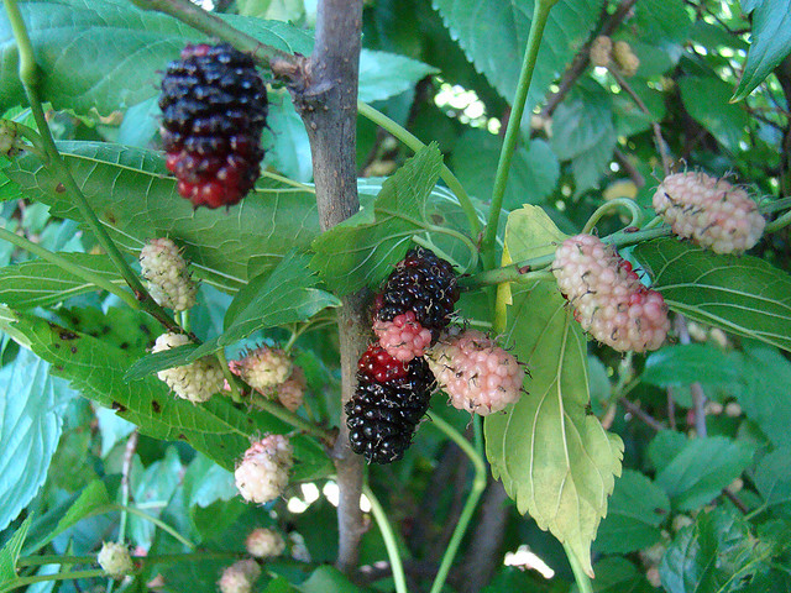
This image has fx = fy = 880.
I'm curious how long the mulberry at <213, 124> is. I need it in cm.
2.1
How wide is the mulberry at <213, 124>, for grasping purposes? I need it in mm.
14
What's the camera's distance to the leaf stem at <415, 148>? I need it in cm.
15.7
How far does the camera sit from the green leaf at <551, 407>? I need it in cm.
15.6
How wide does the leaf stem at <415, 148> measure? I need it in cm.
0.2
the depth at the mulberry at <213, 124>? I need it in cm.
11.6
